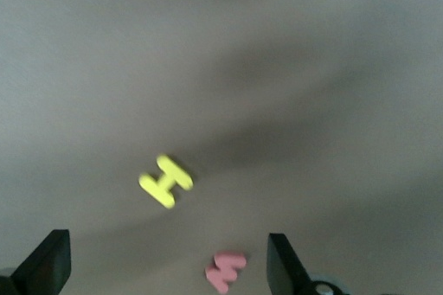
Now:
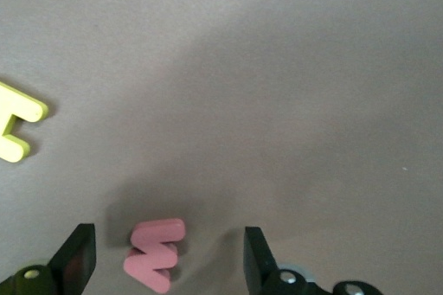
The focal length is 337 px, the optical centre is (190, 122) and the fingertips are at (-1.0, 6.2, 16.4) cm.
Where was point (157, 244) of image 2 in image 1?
[228, 266]
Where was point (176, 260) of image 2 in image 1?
[236, 277]
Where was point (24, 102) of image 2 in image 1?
[184, 177]
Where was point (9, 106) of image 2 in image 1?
[174, 176]
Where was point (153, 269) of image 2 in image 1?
[222, 279]
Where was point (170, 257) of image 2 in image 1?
[233, 275]
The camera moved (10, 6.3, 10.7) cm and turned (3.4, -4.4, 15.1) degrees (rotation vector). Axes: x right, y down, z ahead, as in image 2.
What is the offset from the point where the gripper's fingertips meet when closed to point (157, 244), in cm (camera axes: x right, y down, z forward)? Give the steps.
Same point in image 1: (228, 266)
Lens distortion: small
Without the rotation = (228, 266) rotated by (-3.4, 4.4, -15.1) degrees = (296, 273)
Shift in x = 296 − 157 = 139 px
Pixels from centre = 296 − 190 = 106 px
Depth = (focal length × move right − pixels from centre × move ahead) ÷ shift = (337 × 10 − 106 × 10.7) ÷ 139 = (3370 − 1134.2) ÷ 139 = 2235.8 ÷ 139 = 16.1 cm
Right of the camera = (x − centre x) × depth ÷ focal length = (157 − 190) × 16.1 ÷ 337 = -1.6 cm
Down from the camera = (y − centre y) × depth ÷ focal length = (244 − 122) × 16.1 ÷ 337 = 5.8 cm
From the fingertips = (right, down, depth) − fingertips = (-1.6, 5.8, 16.1) − (-1.0, 6.2, 16.4) = (-0.6, -0.4, -0.3) cm
Between the fingers? yes
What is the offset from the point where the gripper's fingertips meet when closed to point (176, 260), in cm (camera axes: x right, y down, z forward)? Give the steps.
Same point in image 1: (236, 277)
Lens distortion: small
Without the rotation = (236, 277) rotated by (-3.4, 4.4, -15.1) degrees = (308, 283)
Shift in x = 308 − 176 = 132 px
Pixels from centre = 308 − 190 = 118 px
Depth = (focal length × move right − pixels from centre × move ahead) ÷ shift = (337 × 10 − 118 × 10.7) ÷ 132 = (3370 − 1262.6) ÷ 132 = 2107.4 ÷ 132 = 16.0 cm
Right of the camera = (x − centre x) × depth ÷ focal length = (176 − 190) × 16.0 ÷ 337 = -0.7 cm
Down from the camera = (y − centre y) × depth ÷ focal length = (260 − 122) × 16.0 ÷ 337 = 6.6 cm
From the fingertips = (right, down, depth) − fingertips = (-0.7, 6.6, 16.0) − (-1.0, 6.2, 16.4) = (0.3, 0.4, -0.4) cm
Between the fingers? yes
